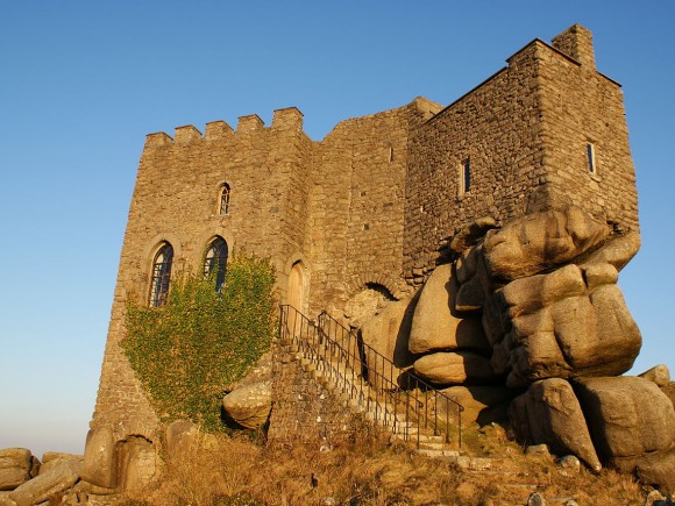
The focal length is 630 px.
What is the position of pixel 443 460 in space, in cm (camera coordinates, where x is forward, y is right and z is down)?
(1030, 174, 338)

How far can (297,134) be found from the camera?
19208 millimetres

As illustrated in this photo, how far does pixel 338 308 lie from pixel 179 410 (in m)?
5.12

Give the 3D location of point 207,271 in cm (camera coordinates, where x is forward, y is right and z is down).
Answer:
(1874, -382, 55)

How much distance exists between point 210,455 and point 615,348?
8743 mm

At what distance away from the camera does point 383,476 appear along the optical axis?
33.2 ft

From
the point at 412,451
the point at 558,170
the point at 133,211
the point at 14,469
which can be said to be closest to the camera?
the point at 412,451

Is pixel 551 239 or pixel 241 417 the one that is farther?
pixel 241 417

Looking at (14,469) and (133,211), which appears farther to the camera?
(133,211)

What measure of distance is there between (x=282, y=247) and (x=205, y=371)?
3.94 meters

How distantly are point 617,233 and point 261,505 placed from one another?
33.4 feet

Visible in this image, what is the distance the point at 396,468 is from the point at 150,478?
7.86 metres

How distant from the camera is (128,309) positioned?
61.8 feet

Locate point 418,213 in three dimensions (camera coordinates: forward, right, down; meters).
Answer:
(17.67, 2.26, -1.11)

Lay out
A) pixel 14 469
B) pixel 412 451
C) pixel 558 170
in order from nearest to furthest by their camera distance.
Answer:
pixel 412 451 → pixel 558 170 → pixel 14 469

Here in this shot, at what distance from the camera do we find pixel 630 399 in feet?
33.8

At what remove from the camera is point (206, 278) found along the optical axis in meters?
18.5

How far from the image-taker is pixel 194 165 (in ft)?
66.1

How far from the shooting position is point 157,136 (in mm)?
21281

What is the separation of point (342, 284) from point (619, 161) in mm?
8205

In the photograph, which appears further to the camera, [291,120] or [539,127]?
[291,120]

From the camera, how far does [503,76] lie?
16.1 metres

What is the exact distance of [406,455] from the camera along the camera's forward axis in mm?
10693
